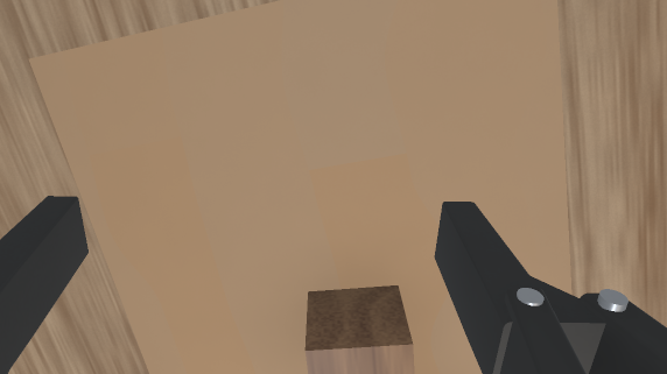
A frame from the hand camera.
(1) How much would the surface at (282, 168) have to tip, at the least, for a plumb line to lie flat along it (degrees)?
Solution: 90 degrees
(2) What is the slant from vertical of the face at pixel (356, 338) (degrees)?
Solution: 0 degrees
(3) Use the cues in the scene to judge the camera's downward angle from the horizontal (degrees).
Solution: 69 degrees
